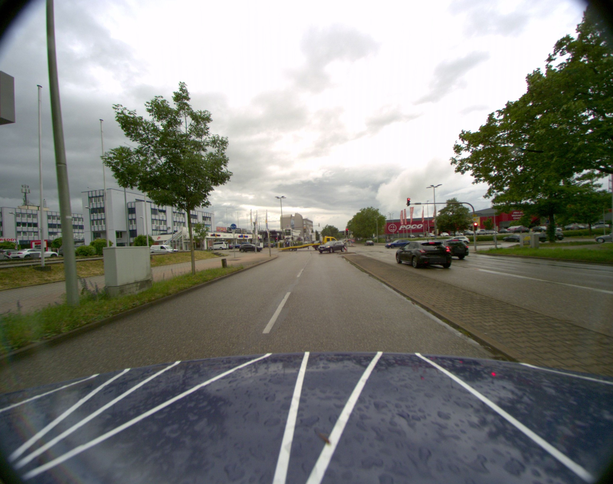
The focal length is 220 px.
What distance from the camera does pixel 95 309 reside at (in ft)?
16.0

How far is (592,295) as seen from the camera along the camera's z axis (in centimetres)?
593

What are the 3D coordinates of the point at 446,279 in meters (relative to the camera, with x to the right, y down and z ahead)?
(5.75, 1.44, 8.89)

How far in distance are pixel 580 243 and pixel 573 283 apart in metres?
26.1

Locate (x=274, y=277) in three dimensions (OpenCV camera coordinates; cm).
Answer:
(-161, 158, 1036)

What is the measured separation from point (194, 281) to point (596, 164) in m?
16.2

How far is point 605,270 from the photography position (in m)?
9.63

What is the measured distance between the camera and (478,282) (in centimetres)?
798

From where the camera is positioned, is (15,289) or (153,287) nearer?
(153,287)

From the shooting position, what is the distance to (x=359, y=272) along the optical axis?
37.3 feet

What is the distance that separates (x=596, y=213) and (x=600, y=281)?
56117 mm

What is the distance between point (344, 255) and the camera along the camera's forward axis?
21.8 metres

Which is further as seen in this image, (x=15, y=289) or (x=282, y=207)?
(x=282, y=207)

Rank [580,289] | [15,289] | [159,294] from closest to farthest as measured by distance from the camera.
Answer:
[159,294] < [580,289] < [15,289]

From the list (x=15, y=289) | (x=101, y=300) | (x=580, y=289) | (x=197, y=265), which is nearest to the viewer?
(x=101, y=300)

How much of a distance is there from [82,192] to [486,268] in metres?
84.2

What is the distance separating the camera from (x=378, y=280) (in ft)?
28.4

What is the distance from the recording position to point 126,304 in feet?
17.6

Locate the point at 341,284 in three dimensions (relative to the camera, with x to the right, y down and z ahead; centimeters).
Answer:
(131, 155, 840)

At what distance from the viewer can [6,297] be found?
23.3ft

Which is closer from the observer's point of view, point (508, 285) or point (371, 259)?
point (508, 285)

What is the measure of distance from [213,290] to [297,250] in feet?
98.7

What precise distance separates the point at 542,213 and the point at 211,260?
3733cm
